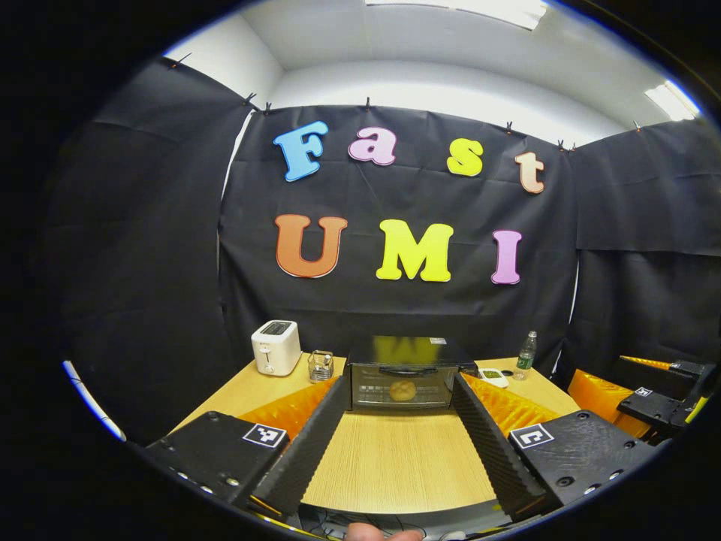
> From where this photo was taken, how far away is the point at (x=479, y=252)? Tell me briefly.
The point at (x=479, y=252) has a depth from the camera of 97.8 centimetres.
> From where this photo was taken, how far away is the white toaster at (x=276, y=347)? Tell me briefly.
The white toaster at (x=276, y=347) has a depth from the camera of 66.4 centimetres.
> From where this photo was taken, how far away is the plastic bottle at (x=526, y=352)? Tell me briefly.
The plastic bottle at (x=526, y=352) has a depth from the camera of 60.3 centimetres.
